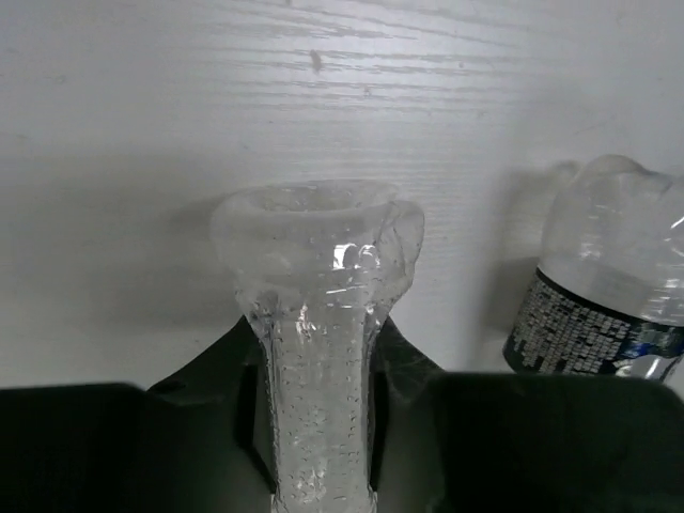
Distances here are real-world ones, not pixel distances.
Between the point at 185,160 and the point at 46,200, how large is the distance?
46mm

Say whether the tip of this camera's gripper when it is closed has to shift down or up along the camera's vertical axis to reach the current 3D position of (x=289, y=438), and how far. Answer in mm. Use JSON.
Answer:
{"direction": "down", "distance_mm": 36}

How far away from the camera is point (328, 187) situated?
5.99 inches

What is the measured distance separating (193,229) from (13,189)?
0.182 feet

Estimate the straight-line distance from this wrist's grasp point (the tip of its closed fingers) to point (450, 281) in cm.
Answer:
5.7

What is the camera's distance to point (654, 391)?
33mm

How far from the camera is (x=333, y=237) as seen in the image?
134 millimetres

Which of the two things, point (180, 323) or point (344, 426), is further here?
point (180, 323)

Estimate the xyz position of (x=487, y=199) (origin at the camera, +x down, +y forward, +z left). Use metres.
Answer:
(-0.026, 0.170, -0.058)

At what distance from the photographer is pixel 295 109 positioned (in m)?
0.14

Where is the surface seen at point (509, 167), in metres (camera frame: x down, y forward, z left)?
(-0.038, 0.168, -0.066)

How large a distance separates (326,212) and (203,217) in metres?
0.04

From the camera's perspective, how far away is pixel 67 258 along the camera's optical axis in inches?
5.51

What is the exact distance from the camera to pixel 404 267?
6.33 inches

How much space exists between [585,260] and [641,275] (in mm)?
16

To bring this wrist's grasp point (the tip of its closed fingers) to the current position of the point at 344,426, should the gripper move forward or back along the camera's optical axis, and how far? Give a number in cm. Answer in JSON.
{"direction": "back", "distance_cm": 2.2}

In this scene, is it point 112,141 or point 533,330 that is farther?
point 533,330

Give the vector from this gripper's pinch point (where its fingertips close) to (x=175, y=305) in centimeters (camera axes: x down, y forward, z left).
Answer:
(-0.1, 0.3, 5.6)

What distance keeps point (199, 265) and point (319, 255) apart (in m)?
0.05

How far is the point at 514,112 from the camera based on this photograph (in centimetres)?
16.2

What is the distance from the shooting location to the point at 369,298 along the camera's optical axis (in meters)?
0.14

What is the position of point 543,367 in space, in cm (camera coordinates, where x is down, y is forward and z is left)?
(3.8, 15.0, -7.2)

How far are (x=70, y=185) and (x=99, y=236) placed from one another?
0.02 meters

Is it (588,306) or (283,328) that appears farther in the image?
(588,306)

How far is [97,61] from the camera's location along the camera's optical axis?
12.6 cm
